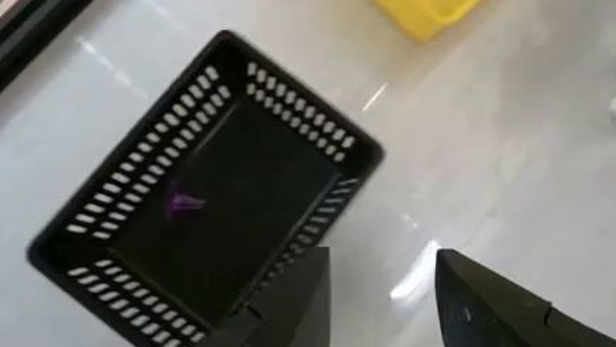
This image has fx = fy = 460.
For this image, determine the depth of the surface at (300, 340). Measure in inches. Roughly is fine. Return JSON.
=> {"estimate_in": 3}
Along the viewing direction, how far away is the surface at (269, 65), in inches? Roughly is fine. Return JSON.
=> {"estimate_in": 10}
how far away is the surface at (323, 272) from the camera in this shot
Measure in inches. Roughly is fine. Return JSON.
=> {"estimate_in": 4}
